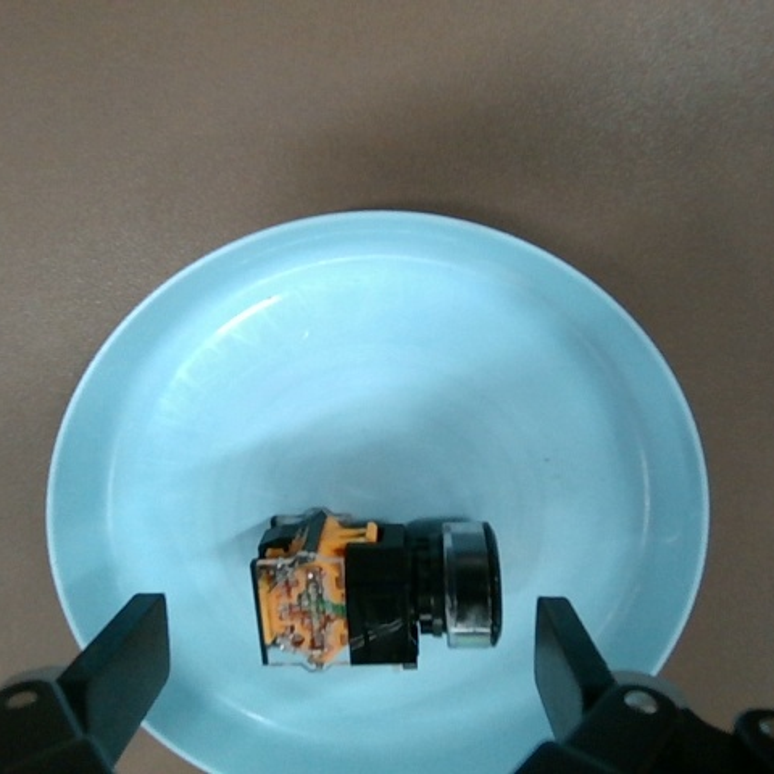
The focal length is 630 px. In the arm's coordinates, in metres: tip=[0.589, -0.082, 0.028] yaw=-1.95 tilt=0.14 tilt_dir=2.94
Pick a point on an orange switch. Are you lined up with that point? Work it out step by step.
Orange switch: pixel (373, 590)
Going straight down, the gripper lands at: (351, 623)
Gap right in the image ≈ 0.006 m
Gap up in the image ≈ 0.009 m
Image right, in the arm's axes = (cos(yaw), sin(yaw)) = (cos(-1.95), sin(-1.95)) = (-0.370, -0.929)
Image up, in the arm's axes = (-sin(yaw), cos(yaw)) = (0.929, -0.370)
Move = gap right × image right + gap up × image up = 0.006 × (-0.370, -0.929) + 0.009 × (0.929, -0.370) = (0.006, -0.009) m
New position = tip + move = (0.589, -0.082) + (0.006, -0.009) = (0.595, -0.091) m
Length of the move = √(0.006² + (-0.009)²) = 0.011 m
Lined up (within 0.02 m)? 0.011 < 0.02, so yes
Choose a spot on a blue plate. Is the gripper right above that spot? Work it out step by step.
Blue plate: pixel (352, 323)
Going straight down, the gripper lands at: (351, 623)
Gap right in the image ≈ 0.002 m
Gap up in the image ≈ 0.078 m
Image right, in the arm's axes = (cos(yaw), sin(yaw)) = (cos(-1.95), sin(-1.95)) = (-0.370, -0.929)
Image up, in the arm's axes = (-sin(yaw), cos(yaw)) = (0.929, -0.370)
Move = gap right × image right + gap up × image up = 0.002 × (-0.370, -0.929) + 0.078 × (0.929, -0.370) = (0.072, -0.031) m
New position = tip + move = (0.589, -0.082) + (0.072, -0.031) = (0.661, -0.113) m
Length of the move = √(0.072² + (-0.031)²) = 0.078 m
Lined up (within 0.02 m)? 0.078 ≥ 0.02, so no
